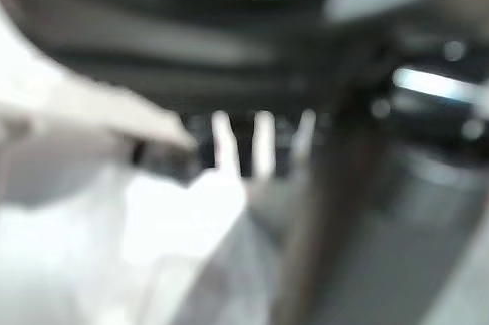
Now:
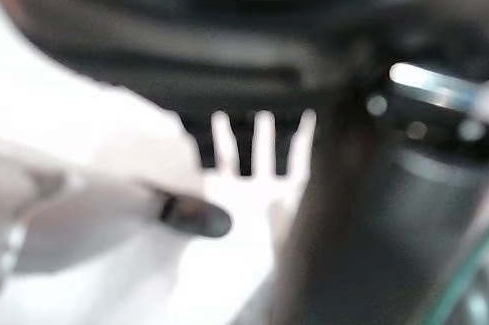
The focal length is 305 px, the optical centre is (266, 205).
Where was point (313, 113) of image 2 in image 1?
on the gripper
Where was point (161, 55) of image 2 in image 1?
on the gripper
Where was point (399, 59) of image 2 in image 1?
on the gripper
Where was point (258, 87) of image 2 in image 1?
on the gripper
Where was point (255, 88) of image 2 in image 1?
on the gripper
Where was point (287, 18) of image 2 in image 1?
on the gripper
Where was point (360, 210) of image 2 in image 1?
on the gripper
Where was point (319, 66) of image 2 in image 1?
on the gripper
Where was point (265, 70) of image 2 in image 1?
on the gripper
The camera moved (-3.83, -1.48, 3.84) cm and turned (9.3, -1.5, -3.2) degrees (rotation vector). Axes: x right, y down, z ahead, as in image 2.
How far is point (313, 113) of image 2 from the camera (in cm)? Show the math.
In image 1: it moves with the camera, so can't triangulate
Estimated depth ≈ 6.7 cm
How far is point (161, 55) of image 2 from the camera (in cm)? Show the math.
In image 1: it moves with the camera, so can't triangulate
Estimated depth ≈ 5.1 cm
